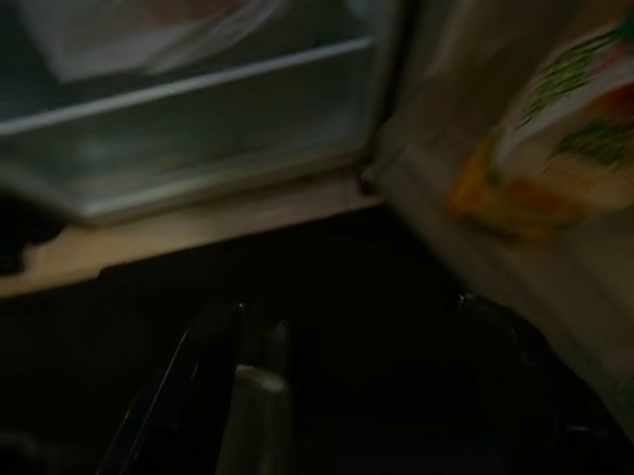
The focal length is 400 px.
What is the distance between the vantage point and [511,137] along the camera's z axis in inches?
8.03

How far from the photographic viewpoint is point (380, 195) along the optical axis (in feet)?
2.214

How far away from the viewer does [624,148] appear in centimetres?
17.6

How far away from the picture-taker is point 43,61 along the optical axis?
1.355ft

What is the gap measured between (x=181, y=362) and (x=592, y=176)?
0.204 m

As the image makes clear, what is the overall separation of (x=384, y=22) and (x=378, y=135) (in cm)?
22.0

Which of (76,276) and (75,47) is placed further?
(76,276)

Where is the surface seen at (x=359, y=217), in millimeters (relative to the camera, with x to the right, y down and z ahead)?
(72, -30, 671)

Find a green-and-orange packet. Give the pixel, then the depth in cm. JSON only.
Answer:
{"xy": [554, 147], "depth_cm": 18.6}

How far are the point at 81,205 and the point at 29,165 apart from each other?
0.384 feet

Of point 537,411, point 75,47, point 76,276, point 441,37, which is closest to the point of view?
point 537,411

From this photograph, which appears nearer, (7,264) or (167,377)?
(167,377)

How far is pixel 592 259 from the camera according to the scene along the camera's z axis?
12.49 inches

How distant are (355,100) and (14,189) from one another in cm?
43.6

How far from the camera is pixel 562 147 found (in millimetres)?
185

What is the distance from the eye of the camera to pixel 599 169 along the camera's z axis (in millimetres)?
187

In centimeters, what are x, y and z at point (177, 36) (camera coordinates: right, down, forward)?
(-13.5, -19.5, 38.7)

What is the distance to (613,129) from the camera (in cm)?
17.0
